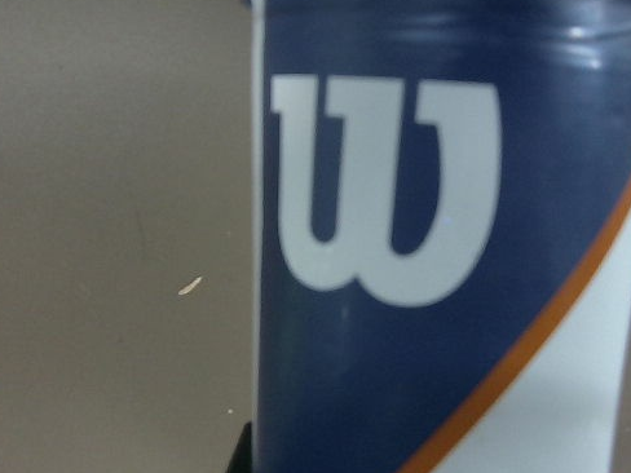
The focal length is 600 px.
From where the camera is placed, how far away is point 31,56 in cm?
20.0

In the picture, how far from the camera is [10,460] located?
0.212 meters

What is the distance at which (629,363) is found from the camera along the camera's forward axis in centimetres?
23.2

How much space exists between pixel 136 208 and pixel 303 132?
0.128 m

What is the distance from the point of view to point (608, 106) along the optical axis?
0.294 feet

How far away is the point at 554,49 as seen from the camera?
82 mm

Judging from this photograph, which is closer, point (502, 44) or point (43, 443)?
point (502, 44)

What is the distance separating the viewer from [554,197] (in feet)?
0.285

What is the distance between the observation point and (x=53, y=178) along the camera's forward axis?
0.204 meters

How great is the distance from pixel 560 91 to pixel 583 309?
48 mm

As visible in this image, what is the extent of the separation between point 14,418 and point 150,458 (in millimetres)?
47

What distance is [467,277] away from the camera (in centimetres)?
8.7

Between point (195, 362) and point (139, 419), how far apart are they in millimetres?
28

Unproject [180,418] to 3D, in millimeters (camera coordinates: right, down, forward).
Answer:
(-48, 64, 216)

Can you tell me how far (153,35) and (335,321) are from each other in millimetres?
146

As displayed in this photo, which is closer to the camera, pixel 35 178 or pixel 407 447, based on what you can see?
pixel 407 447

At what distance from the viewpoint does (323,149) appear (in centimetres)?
9.2

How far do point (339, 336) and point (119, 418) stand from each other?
0.482 ft

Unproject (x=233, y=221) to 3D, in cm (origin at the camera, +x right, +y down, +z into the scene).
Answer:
(-2.8, -0.5, 21.2)

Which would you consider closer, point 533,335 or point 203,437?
point 533,335

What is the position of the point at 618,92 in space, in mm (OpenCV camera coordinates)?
(48, -23, 92)

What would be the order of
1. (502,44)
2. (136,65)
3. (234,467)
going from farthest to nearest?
(136,65) > (234,467) > (502,44)

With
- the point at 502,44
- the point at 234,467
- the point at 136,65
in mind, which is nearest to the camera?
the point at 502,44
